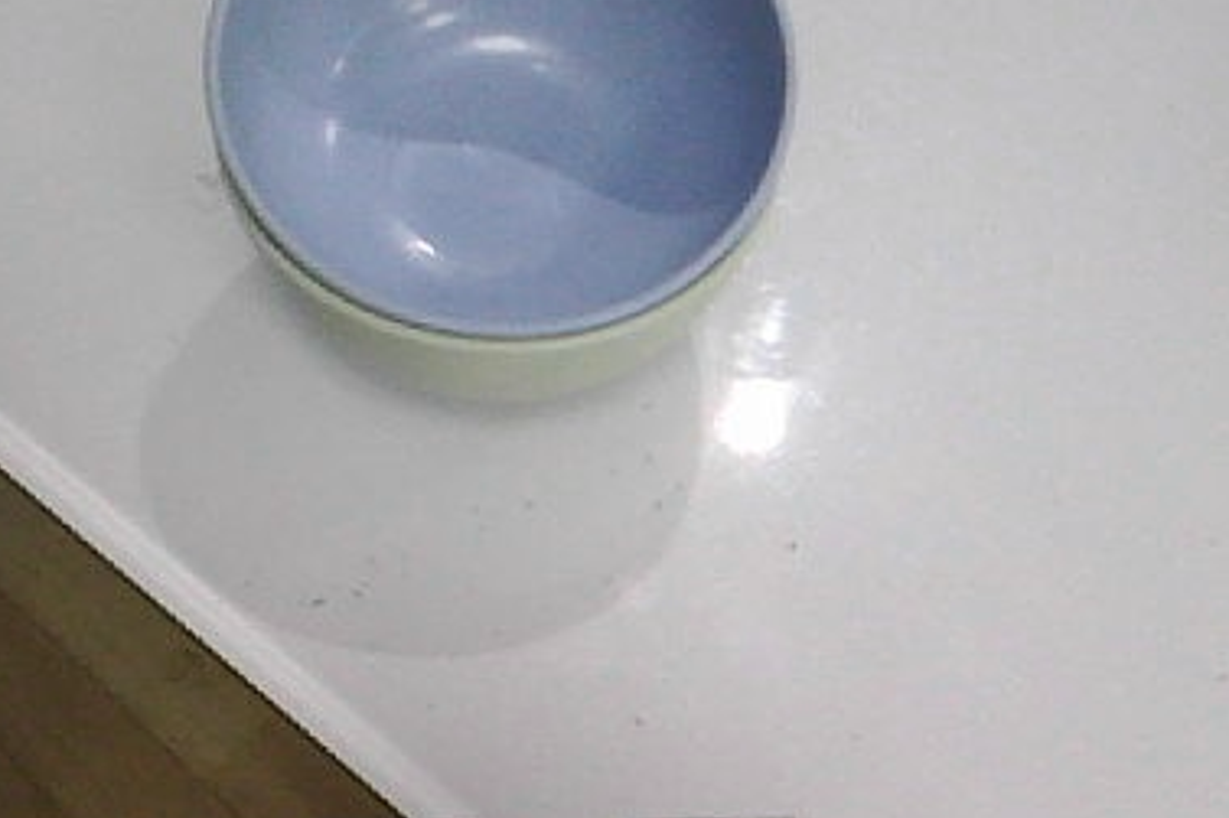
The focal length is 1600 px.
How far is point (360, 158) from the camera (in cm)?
41.9
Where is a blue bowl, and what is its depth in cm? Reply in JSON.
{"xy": [500, 66], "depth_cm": 42.9}
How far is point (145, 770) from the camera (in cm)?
113.4
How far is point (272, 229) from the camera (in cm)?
35.6
